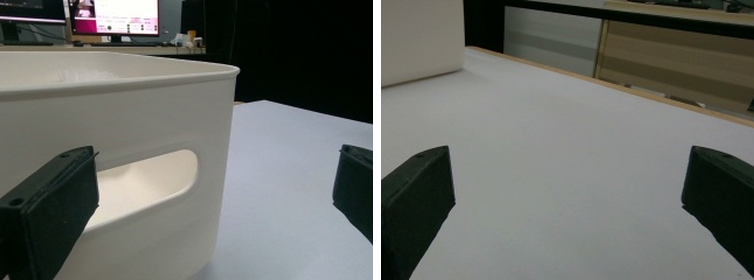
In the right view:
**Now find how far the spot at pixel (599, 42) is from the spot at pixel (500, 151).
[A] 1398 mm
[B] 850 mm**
A

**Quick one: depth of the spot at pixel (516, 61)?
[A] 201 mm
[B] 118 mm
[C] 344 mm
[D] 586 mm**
D

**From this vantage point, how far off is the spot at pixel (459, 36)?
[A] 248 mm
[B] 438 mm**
B

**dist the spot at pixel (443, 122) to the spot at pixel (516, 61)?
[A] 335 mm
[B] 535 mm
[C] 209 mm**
A

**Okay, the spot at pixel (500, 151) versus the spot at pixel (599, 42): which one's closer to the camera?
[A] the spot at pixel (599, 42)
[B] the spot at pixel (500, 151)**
B

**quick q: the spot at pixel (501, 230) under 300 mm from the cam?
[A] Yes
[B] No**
A

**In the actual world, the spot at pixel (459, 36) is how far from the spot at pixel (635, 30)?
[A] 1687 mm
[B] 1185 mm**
B

